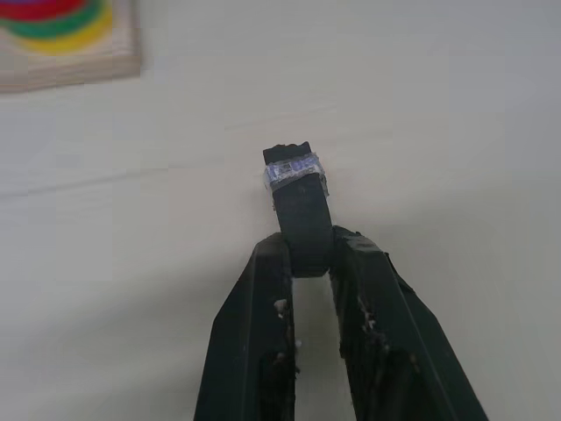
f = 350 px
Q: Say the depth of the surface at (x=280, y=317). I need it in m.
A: 0.064
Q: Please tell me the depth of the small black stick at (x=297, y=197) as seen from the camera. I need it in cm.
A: 9.5
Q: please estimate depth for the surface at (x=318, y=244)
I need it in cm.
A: 9.0
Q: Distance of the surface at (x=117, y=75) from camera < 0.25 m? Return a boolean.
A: true
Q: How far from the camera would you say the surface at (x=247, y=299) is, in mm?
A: 68
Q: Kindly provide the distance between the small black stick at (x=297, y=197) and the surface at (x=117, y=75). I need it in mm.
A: 139
